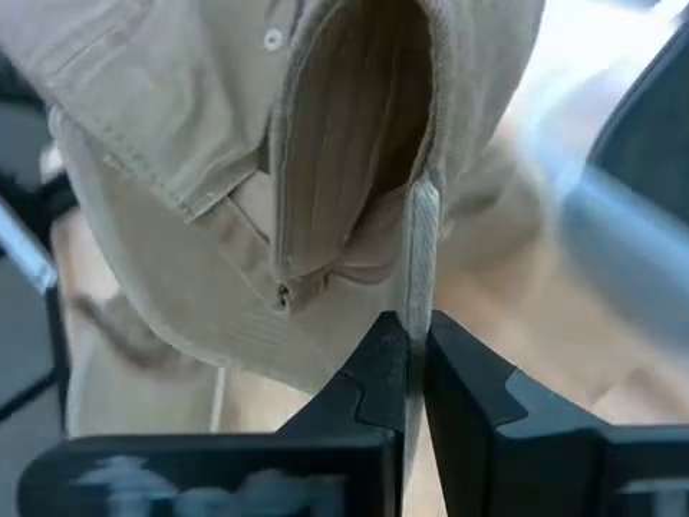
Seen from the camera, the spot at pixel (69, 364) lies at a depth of 19.6 in.
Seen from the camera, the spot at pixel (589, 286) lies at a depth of 13.6 in.
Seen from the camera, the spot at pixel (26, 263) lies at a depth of 22.8 in.
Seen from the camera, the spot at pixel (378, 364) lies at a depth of 3.0 in.
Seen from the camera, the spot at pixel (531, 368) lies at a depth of 13.0 in.
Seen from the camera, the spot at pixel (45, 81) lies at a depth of 6.3 in.
